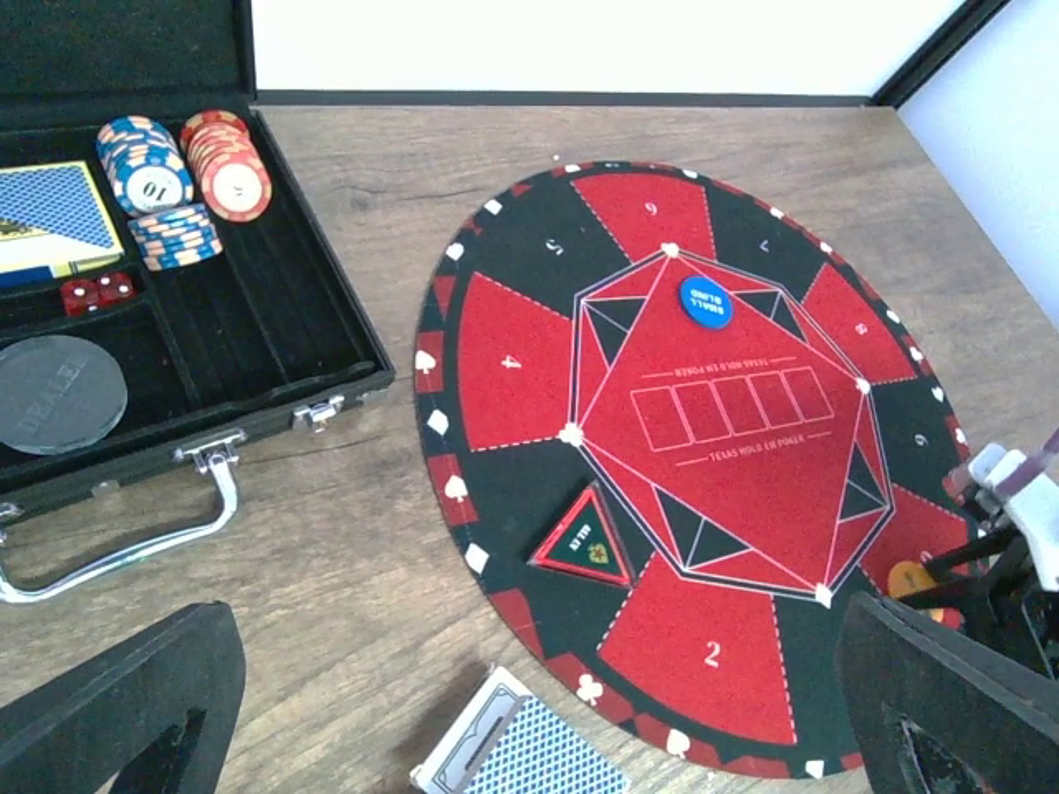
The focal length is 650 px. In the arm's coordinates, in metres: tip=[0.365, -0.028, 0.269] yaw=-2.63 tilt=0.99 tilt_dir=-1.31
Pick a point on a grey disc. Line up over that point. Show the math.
Grey disc: pixel (63, 392)
Spot straight below the gripper: (348, 723)
Gap right in the image ≈ -0.155 m
Gap up in the image ≈ 0.140 m
Image right, in the arm's axes = (cos(yaw), sin(yaw)) = (cos(-2.63), sin(-2.63)) = (-0.872, -0.490)
Image up, in the arm's axes = (-sin(yaw), cos(yaw)) = (0.490, -0.872)
Move = gap right * image right + gap up * image up = -0.155 * (-0.872, -0.490) + 0.140 * (0.490, -0.872) = (0.204, -0.046) m
New position = tip + move = (0.365, -0.028) + (0.204, -0.046) = (0.569, -0.074) m
Length of the move = sqrt(0.204^2 + (-0.046)^2) = 0.209 m
Already lined up (within 0.02 m)? 0.209 >= 0.02, so no
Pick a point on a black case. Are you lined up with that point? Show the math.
Black case: pixel (244, 346)
Spot straight below the gripper: (348, 723)
Gap right in the image ≈ -0.082 m
Gap up in the image ≈ 0.186 m
Image right, in the arm's axes = (cos(yaw), sin(yaw)) = (cos(-2.63), sin(-2.63)) = (-0.872, -0.490)
Image up, in the arm's axes = (-sin(yaw), cos(yaw)) = (0.490, -0.872)
Move = gap right * image right + gap up * image up = -0.082 * (-0.872, -0.490) + 0.186 * (0.490, -0.872) = (0.163, -0.122) m
New position = tip + move = (0.365, -0.028) + (0.163, -0.122) = (0.528, -0.150) m
Length of the move = sqrt(0.163^2 + (-0.122)^2) = 0.204 m
Lined up (within 0.02 m)? 0.204 >= 0.02, so no
